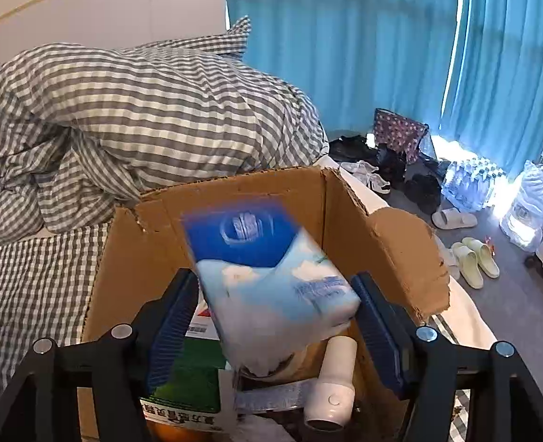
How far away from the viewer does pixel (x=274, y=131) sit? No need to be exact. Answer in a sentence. It's 0.4 metres away.
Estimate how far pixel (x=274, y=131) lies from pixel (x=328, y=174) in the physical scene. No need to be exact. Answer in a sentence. I get 0.1 metres.
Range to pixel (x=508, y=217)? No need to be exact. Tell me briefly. Depth: 1.2 metres.
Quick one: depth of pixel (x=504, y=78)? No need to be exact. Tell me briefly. Roughly 1.3 metres.
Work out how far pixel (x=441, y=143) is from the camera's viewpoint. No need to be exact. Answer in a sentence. The camera is 1.9 metres from pixel (x=441, y=143).
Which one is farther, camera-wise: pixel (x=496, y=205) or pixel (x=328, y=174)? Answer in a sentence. Pixel (x=496, y=205) is the more distant one.
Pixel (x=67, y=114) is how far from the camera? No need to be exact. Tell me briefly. 0.3 metres.
